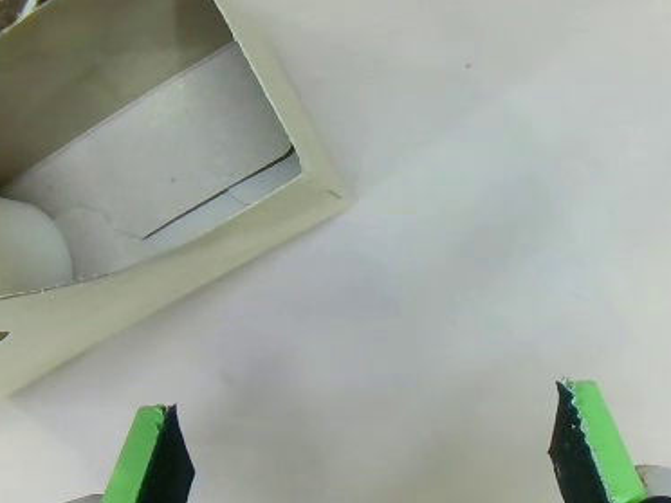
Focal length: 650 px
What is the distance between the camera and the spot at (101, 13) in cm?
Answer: 18.5 cm.
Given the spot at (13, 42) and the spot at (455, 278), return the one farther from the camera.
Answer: The spot at (455, 278).
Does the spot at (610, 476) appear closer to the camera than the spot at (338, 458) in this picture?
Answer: Yes.
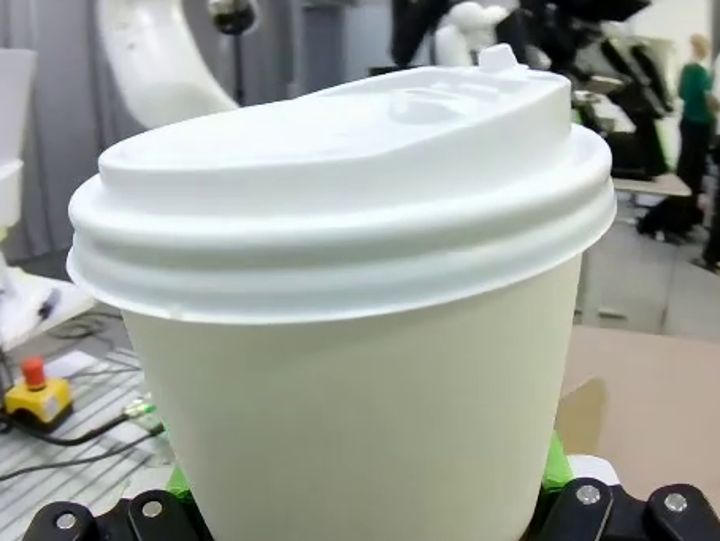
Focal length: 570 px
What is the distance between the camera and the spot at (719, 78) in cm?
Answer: 331.3 cm.
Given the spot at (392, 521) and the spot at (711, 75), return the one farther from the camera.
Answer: The spot at (711, 75).
